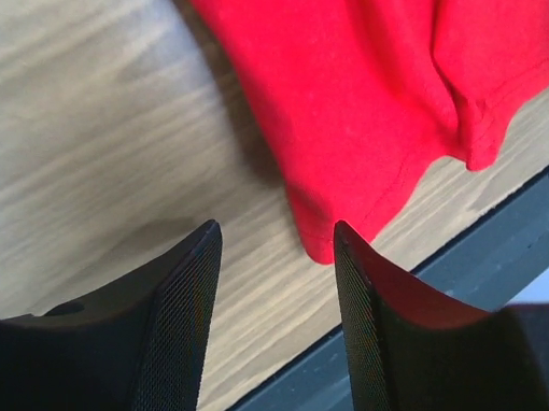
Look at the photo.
> side-to-side offset of the red cloth at (389, 38) from fingertips
3.8 cm to the right.
> Measured only along the gripper's pointing direction, how far away from the fingertips is the red cloth at (389, 38)?
4.2 cm.
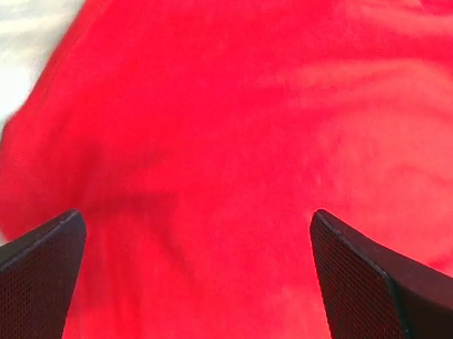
> side-to-side offset of the red cloth at (281, 56) from fingertips
3.8 cm to the right.
> Measured only along the gripper's pointing direction, how far away from the fingertips is the red cloth at (281, 56)?
8.9 cm.
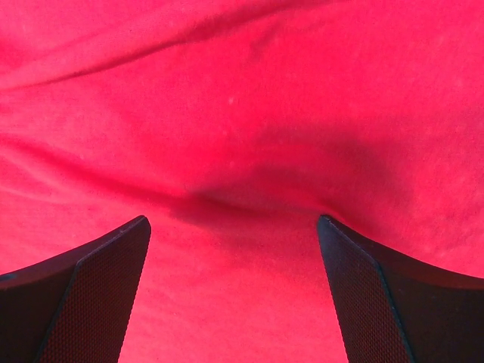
> Measured only along the gripper's pointing direction, how far away from the fingertips is the red cloth at (229, 121)?
3.6 cm.
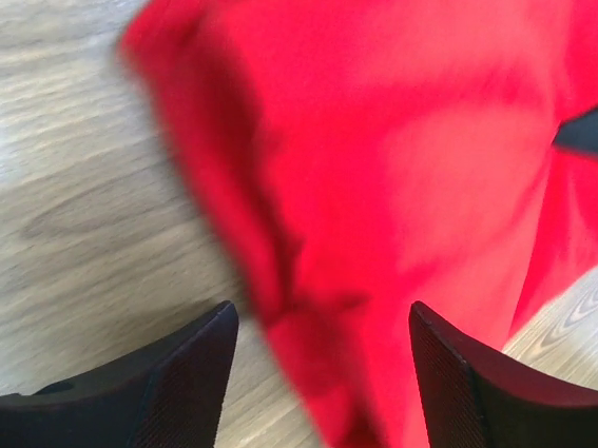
> Measured only along the gripper's pointing direction, how far away from the fingertips is the red cloth at (367, 155)?
4.4 cm.
